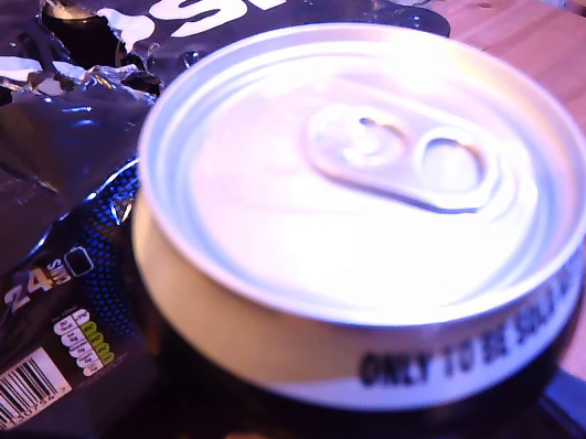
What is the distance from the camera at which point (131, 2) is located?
1.110 ft

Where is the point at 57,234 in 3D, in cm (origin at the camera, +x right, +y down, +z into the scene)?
(-9.3, 0.6, 20.3)

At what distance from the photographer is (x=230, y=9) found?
13.02 inches

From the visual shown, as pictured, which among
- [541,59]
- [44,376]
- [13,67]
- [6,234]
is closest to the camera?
[6,234]

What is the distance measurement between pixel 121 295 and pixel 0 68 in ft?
0.51

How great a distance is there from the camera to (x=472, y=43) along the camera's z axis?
0.54m

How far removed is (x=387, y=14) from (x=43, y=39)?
0.725 ft

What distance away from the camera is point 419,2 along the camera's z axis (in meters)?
0.52

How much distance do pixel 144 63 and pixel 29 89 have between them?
62 mm

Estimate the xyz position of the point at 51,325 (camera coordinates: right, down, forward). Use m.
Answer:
(-0.102, 0.045, 0.217)

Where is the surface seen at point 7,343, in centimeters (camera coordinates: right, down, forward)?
(-11.4, 5.0, 20.5)

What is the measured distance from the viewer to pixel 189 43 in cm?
30.3

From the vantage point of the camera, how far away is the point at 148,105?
0.26 metres

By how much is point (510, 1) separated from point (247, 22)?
1.447 feet

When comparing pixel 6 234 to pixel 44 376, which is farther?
pixel 44 376

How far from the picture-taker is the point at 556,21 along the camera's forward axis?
0.57 metres

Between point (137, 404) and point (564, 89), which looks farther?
point (564, 89)

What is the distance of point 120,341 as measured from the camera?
0.809 feet

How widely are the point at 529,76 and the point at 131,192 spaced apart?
1.414ft

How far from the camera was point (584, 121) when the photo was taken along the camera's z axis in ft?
1.45

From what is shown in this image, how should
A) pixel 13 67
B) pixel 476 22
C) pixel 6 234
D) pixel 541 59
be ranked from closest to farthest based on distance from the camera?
pixel 6 234 < pixel 13 67 < pixel 541 59 < pixel 476 22

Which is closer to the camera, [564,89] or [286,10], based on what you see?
[286,10]

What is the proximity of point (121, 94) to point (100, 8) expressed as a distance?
0.345ft
